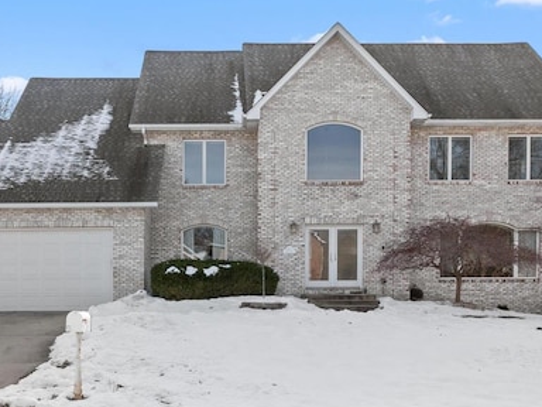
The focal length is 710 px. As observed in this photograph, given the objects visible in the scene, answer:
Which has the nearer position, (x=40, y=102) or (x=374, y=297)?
(x=374, y=297)

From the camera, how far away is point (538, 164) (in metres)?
21.4

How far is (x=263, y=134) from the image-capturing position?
66.0ft

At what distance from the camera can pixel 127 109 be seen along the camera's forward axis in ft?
77.3

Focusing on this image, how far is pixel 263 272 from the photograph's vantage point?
19.0 metres

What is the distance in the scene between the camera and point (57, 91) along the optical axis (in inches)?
967

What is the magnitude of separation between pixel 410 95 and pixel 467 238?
4.52 meters

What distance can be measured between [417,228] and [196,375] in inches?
419

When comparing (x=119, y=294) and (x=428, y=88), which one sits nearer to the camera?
(x=119, y=294)

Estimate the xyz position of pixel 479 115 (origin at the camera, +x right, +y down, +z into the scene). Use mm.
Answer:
(6100, -2599, 21159)

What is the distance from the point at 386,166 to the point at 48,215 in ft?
31.2

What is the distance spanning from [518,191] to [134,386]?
48.4ft

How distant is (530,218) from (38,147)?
1487 centimetres

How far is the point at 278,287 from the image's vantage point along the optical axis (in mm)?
20118

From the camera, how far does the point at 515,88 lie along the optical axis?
74.3 ft

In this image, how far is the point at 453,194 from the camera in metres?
21.2

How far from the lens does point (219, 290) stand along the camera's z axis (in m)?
18.4

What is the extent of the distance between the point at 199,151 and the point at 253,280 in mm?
4598

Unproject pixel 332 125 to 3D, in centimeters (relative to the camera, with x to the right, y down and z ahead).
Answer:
(175, -224, 2031)

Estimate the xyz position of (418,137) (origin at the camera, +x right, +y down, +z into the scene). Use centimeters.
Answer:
(436, -195, 2127)
